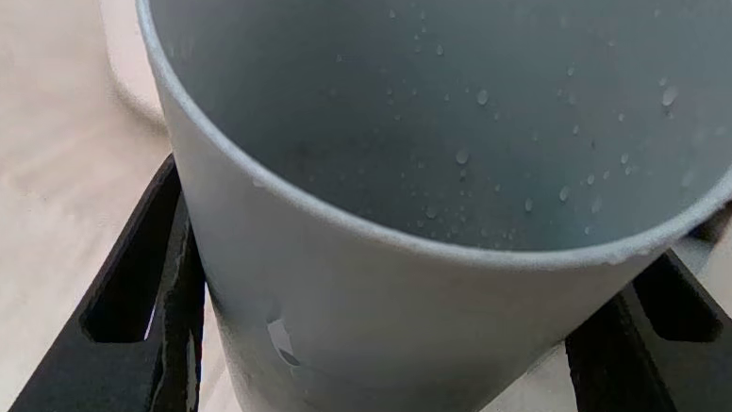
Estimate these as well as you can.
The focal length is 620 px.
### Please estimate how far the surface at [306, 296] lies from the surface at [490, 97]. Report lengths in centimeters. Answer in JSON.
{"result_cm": 7.0}

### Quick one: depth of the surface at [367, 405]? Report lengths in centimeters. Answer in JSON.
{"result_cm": 8.9}

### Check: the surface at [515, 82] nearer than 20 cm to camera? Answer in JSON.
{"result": true}

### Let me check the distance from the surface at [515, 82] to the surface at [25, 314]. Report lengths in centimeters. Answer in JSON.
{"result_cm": 29.6}

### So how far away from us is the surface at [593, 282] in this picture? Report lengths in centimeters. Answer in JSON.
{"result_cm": 6.0}

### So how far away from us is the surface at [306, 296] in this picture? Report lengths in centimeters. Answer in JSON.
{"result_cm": 6.5}

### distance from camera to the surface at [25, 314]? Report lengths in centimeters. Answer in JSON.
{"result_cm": 31.2}

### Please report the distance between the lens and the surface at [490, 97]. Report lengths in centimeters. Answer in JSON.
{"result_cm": 12.0}

